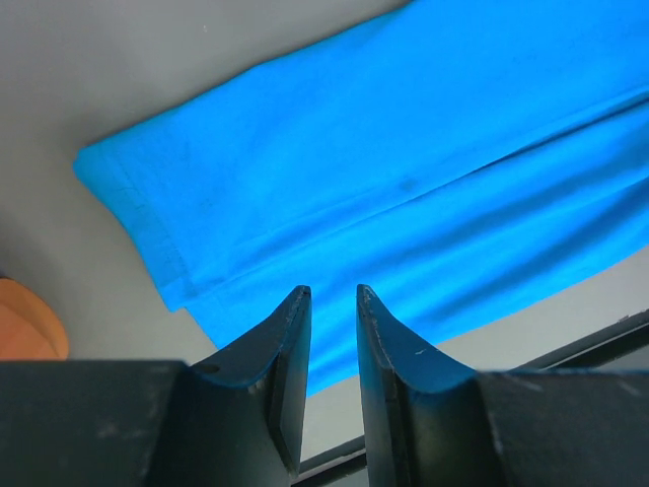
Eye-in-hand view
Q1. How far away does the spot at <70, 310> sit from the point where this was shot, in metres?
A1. Around 0.254 m.

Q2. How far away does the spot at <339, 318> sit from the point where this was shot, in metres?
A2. Around 0.278 m.

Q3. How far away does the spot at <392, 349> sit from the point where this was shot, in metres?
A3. Around 0.088 m.

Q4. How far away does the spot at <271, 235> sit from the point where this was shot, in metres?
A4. Around 0.244 m.

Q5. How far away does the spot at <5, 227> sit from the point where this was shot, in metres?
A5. Around 0.225 m.

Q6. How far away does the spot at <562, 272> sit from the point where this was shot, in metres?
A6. Around 0.281 m.

